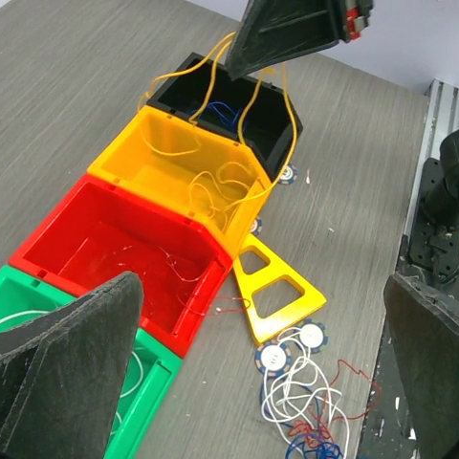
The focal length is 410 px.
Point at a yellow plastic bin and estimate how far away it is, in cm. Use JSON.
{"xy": [188, 169], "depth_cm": 55.4}
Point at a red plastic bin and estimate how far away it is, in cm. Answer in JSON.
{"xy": [106, 234], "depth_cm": 48.7}
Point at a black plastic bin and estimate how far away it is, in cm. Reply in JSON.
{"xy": [177, 99], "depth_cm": 55.7}
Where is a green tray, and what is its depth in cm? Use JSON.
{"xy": [16, 298], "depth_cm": 38.4}
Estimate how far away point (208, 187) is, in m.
0.549
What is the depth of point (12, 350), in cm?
7.8
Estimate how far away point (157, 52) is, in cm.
66.8
